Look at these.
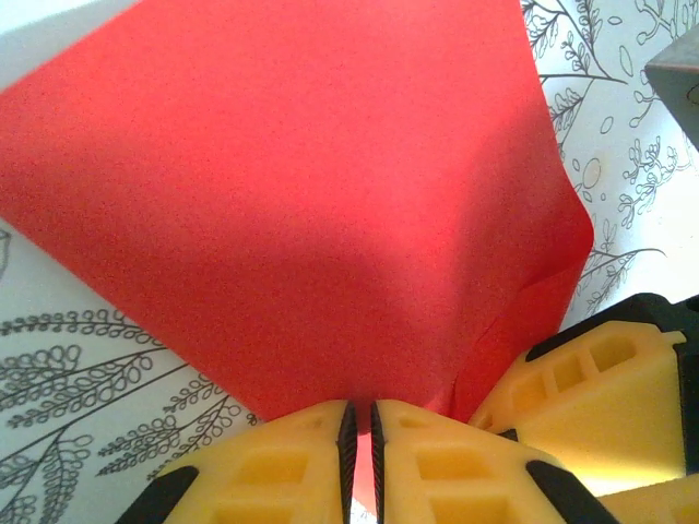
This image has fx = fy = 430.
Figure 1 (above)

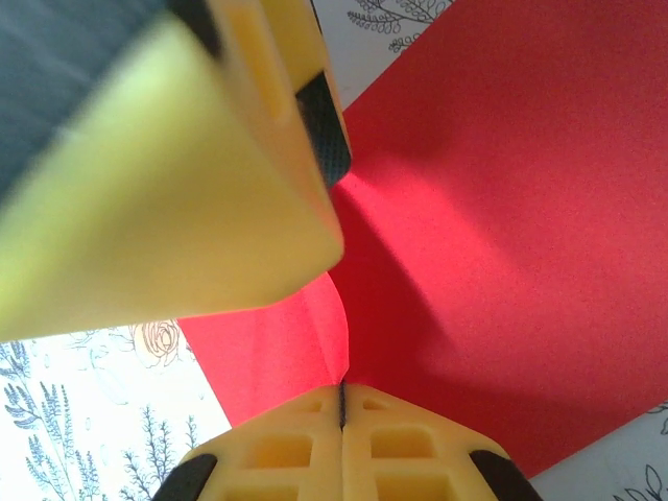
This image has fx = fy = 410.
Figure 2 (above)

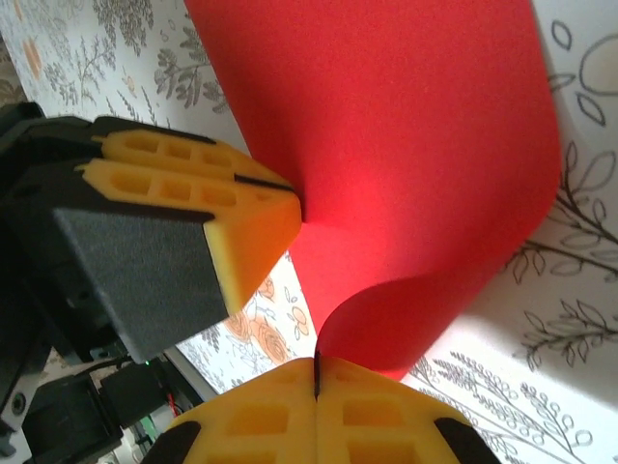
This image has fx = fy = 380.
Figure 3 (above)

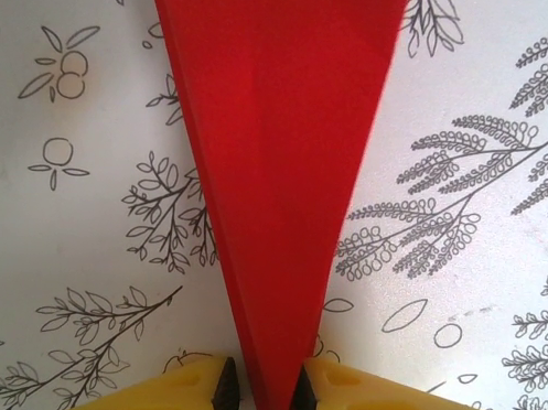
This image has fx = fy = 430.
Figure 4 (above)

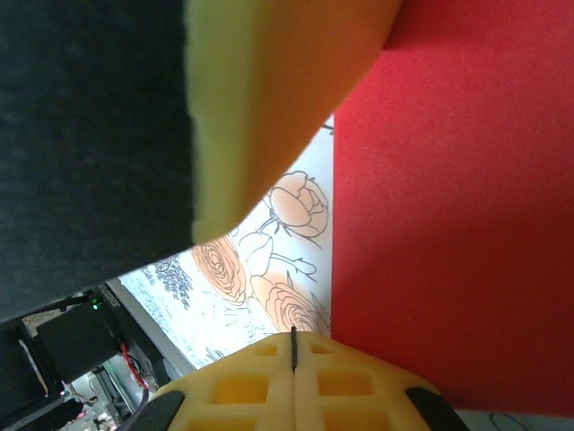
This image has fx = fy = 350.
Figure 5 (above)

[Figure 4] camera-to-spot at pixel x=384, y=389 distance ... 7.3 cm
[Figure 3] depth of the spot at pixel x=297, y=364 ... 8.4 cm
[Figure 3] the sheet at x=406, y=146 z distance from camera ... 9.0 cm
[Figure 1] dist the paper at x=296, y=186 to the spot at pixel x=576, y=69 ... 8.2 cm
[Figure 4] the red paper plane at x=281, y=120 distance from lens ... 8.1 cm
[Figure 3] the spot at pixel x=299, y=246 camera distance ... 13.7 cm
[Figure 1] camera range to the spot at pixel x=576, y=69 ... 10.6 cm
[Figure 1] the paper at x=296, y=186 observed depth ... 7.1 cm
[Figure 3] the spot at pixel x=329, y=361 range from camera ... 8.6 cm
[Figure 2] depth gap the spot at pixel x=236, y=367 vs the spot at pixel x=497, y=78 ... 2.4 cm
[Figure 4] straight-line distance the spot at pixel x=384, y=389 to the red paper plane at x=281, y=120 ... 5.1 cm
